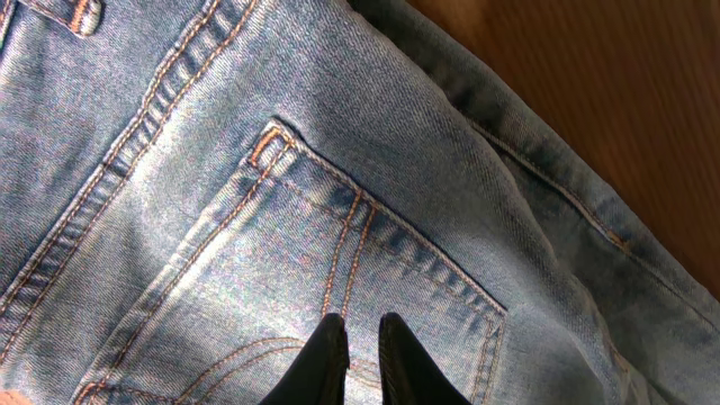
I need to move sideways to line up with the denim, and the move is 2 centimetres to the left.
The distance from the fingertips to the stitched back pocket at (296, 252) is 3 centimetres.
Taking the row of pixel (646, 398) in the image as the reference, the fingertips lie above it.
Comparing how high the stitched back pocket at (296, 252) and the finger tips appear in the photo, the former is higher.
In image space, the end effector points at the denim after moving up.
